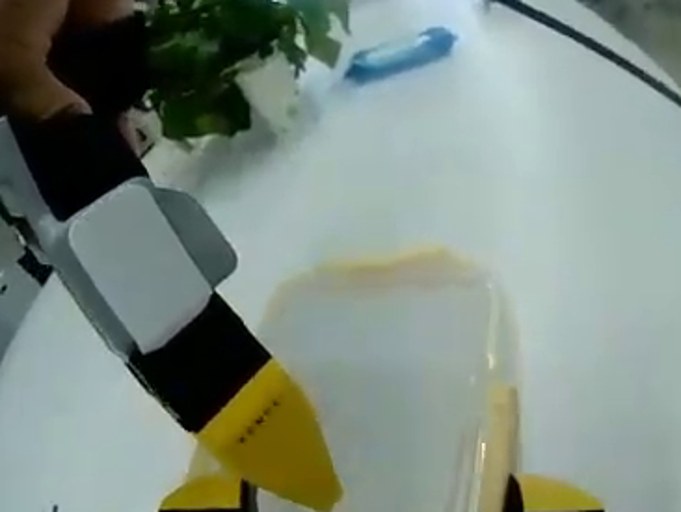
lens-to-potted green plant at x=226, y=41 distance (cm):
45
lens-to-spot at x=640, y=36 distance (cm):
192
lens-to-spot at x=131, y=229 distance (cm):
7
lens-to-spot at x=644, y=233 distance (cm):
19
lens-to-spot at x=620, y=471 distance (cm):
12
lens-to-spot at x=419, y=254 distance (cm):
26
